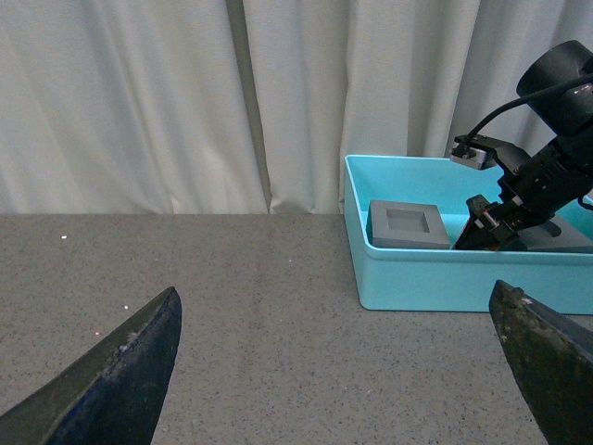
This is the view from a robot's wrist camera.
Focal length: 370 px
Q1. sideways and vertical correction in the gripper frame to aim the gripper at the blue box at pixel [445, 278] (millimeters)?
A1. 156 millimeters to the right, 187 millimeters down

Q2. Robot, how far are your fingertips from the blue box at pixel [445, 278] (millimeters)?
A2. Around 347 millimeters

